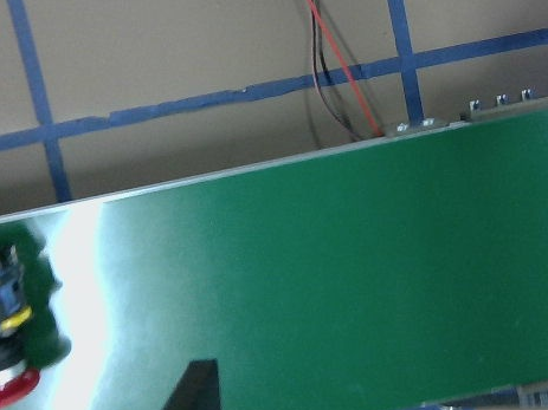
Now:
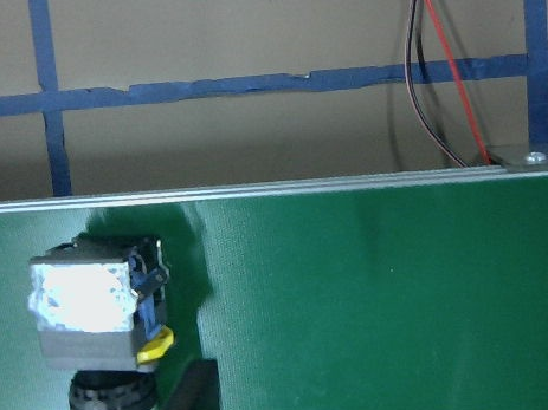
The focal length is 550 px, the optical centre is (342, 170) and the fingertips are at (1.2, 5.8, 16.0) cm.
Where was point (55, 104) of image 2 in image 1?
[52, 134]
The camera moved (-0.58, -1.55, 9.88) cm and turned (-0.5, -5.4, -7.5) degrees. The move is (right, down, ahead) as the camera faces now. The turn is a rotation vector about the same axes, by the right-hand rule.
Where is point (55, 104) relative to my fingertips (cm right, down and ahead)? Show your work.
Match in image 1: (52, 134)
Lens distortion: small
With the camera's turn undone = (52, 134) rotated by (0.5, 5.4, 7.5) degrees = (122, 98)
Parallax in x = 122 - 55 = 67 px
Pixels from centre = 122 - 342 = -220 px
Depth = (focal length * move right - pixels from centre * move ahead) / parallax = (550 * (-0.58) - (-220) * 9.88) / 67 = (-319 - (-2173.6)) / 67 = 1854.6 / 67 = 27.7 cm
Right of the camera = (x - centre x) * depth / focal length = (55 - 342) * 27.7 / 550 = -14.5 cm
Down from the camera = (y - centre y) * depth / focal length = (104 - 170) * 27.7 / 550 = -3.3 cm
From the fingertips = (right, down, depth) - fingertips = (-14.5, -3.3, 27.7) - (1.2, 5.8, 16.0) = (-15.7, -9.1, 11.7) cm
If I closed now, would that point be between the fingertips? no
